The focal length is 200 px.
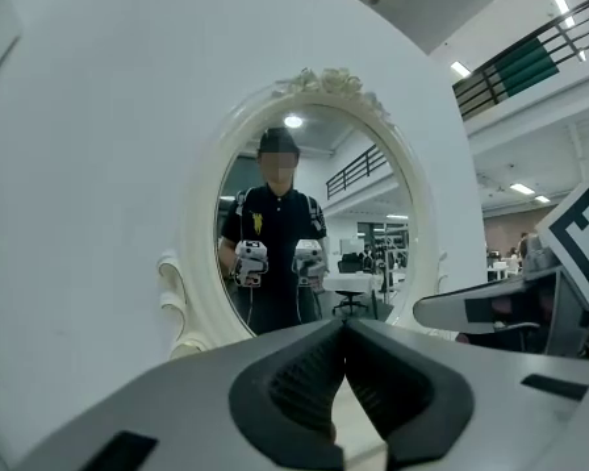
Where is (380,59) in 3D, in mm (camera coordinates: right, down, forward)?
(258, -596, 484)

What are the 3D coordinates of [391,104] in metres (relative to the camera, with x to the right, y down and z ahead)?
(0.269, -0.390, 0.468)

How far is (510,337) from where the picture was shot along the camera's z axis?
0.276 feet

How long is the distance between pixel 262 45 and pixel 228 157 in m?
0.317

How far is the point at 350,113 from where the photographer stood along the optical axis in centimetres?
42.2

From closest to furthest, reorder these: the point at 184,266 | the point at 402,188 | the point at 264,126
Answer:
the point at 184,266
the point at 264,126
the point at 402,188

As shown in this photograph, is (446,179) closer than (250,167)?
No

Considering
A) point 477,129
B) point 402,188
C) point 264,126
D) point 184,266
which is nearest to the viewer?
point 184,266

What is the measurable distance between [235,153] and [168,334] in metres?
0.330

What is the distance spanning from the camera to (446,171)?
52.4 centimetres

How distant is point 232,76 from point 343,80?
247 millimetres

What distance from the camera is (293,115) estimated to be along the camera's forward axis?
0.394m

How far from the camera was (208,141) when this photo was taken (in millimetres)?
330

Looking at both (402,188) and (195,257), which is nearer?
(195,257)

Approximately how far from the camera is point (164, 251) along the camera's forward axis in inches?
12.07

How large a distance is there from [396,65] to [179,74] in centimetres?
68.6

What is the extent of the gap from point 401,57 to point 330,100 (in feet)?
1.700

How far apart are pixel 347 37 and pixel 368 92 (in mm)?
293

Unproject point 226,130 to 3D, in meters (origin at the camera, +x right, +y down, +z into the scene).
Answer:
(-0.126, -0.181, 0.330)

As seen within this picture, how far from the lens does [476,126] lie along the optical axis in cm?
154.7

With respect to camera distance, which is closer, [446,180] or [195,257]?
[195,257]

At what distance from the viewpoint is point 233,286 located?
1.186 feet

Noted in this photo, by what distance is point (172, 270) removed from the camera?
0.973 feet
